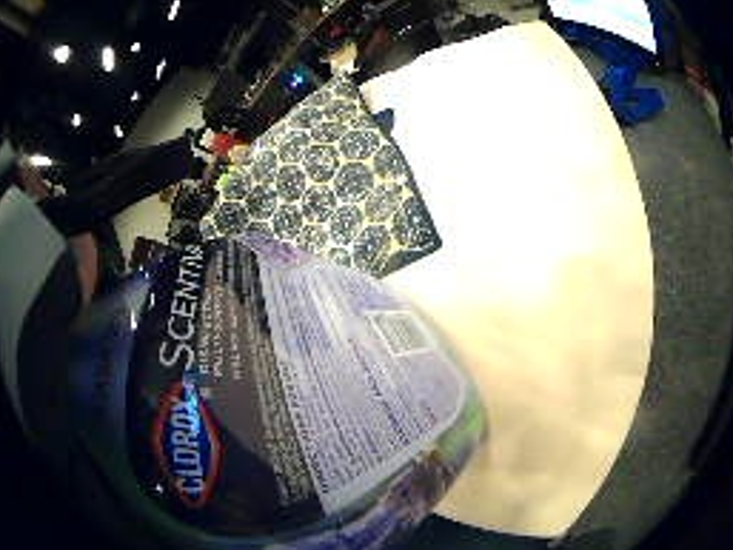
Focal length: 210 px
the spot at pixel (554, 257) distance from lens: 0.08 meters
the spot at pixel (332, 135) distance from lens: 0.19 meters
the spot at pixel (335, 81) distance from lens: 0.21 meters
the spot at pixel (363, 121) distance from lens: 0.19 meters
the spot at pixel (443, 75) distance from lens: 0.16 meters
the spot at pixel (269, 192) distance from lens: 0.22 meters
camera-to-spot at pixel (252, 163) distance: 0.21 meters
